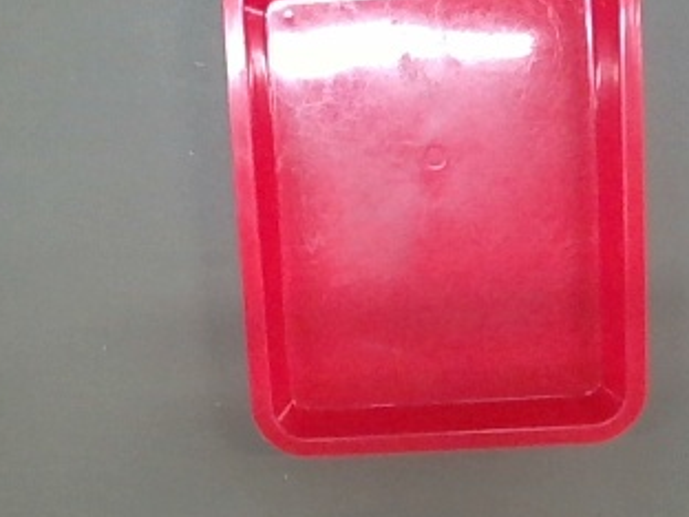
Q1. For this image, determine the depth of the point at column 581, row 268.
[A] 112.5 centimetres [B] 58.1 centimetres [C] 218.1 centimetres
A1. B

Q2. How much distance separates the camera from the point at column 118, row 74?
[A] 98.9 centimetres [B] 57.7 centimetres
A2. B

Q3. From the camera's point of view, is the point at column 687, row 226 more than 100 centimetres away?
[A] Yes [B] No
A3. B

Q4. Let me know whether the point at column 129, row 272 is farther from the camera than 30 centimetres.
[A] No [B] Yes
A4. B

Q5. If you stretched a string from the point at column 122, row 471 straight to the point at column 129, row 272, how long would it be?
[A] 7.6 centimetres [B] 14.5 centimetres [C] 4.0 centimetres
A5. B

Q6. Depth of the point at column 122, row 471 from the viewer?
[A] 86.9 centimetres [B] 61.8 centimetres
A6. B

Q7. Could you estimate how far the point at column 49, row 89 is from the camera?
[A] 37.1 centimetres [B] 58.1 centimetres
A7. B

